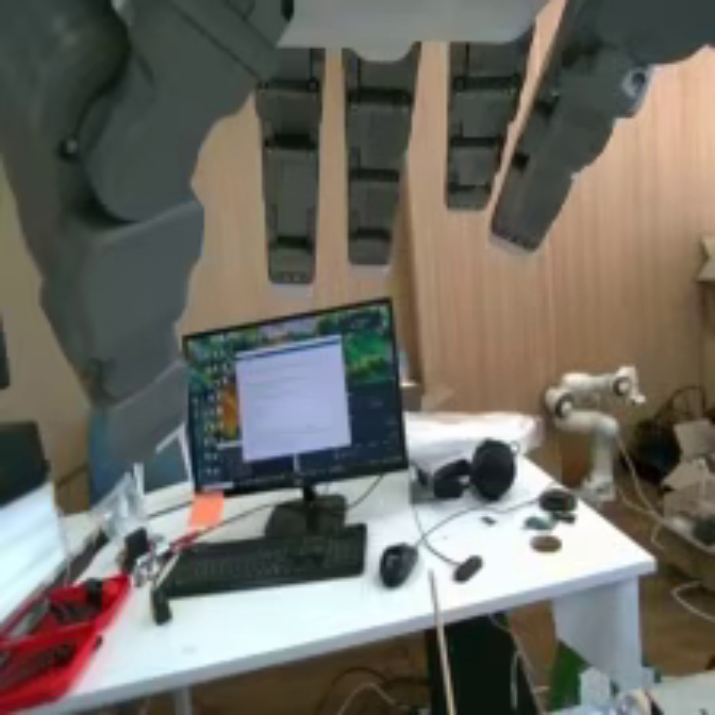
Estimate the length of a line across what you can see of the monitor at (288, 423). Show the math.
True size ≈ 54.0 cm
Opposite edges: (188, 440), (399, 405)
Size in the image = √((399 − 188)² + (440 − 405)²) = 214 px
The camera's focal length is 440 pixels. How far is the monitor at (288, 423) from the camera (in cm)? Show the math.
Distance = focal length × true size ÷ size in the image = 440 × 54.0 ÷ 214 = 111.0 cm
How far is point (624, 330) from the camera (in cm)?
282.2
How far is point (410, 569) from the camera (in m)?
0.844
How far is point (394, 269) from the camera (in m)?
2.788
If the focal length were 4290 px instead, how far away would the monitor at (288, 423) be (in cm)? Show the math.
Distance = focal length × true size ÷ size in the image = 4290 × 54.0 ÷ 214 = 1082.5 cm
